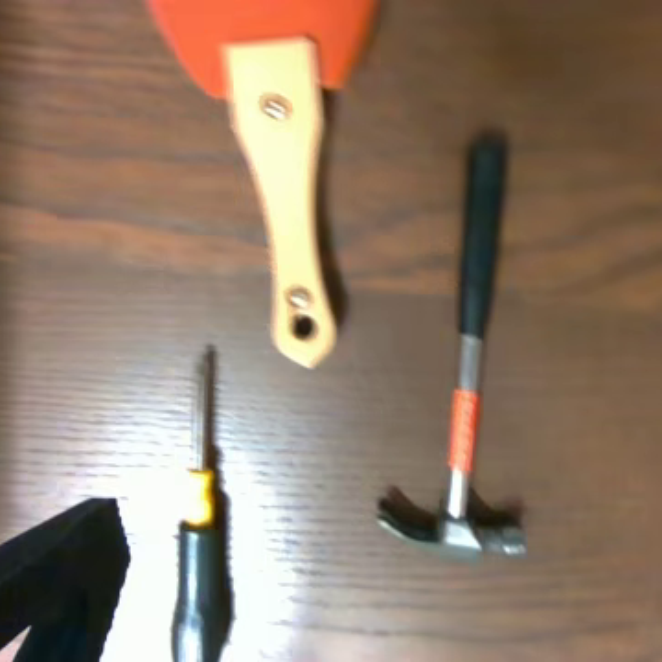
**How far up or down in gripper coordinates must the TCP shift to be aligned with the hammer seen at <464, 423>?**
down: 7.6 centimetres

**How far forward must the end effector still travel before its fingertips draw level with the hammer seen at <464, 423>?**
14.9 centimetres

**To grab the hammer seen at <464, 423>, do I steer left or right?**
right

